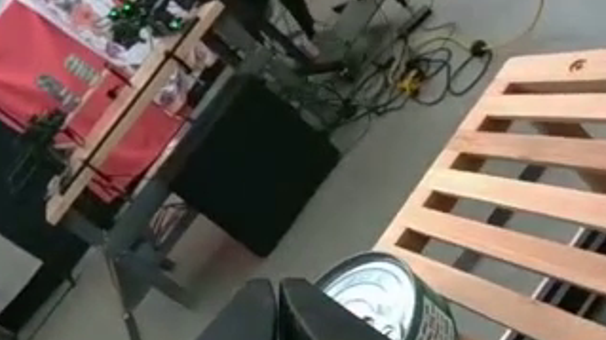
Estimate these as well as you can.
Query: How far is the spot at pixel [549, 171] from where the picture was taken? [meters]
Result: ~0.3 m
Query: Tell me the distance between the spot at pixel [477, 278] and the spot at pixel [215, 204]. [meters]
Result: ~2.4 m
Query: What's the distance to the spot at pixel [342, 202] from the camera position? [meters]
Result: ~2.6 m
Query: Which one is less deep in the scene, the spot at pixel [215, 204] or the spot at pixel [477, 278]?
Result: The spot at pixel [477, 278]
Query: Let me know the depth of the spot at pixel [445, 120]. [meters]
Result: ~2.4 m
